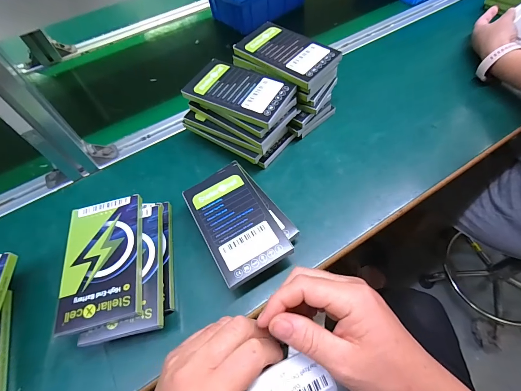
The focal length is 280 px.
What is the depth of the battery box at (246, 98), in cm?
37.1
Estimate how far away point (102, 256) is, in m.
0.291
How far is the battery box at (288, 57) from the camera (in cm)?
39.3
